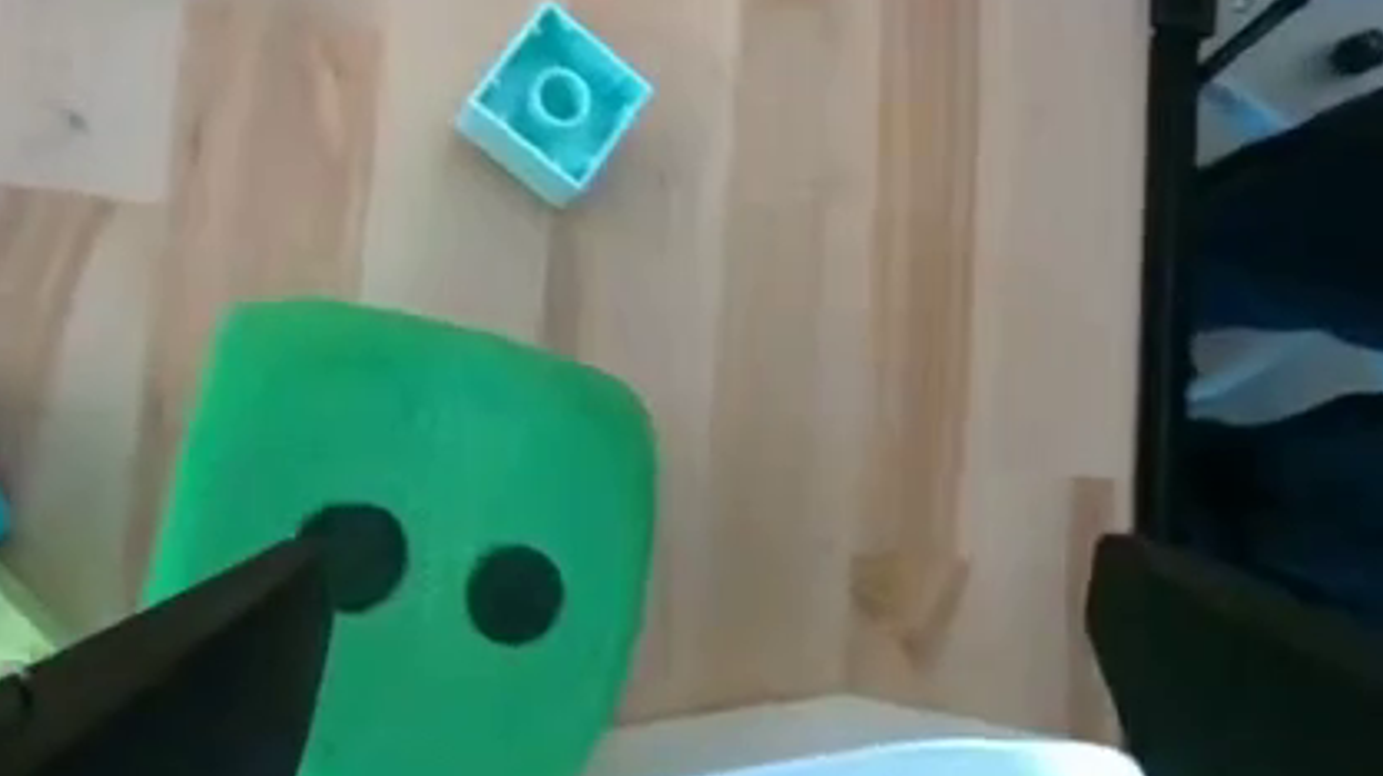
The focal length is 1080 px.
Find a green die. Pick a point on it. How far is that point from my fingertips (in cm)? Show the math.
Where the fingertips would meet: pixel (722, 580), depth ≈ 11.0 cm
Green die: pixel (409, 442), depth ≈ 17.2 cm
Forward = object depth - fingertip depth = 17.2 - 11.0 = 6.2 cm
Right of the fingertips ≈ -4.4 cm
Down from the fingertips ≈ -1.1 cm
Total distance = √(forward² + right² + down²) = √(6.2² + (-4.4)² + (-1.1)²) = 7.7 cm
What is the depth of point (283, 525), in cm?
16.5
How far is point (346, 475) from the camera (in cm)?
16.9
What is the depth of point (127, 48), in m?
0.231
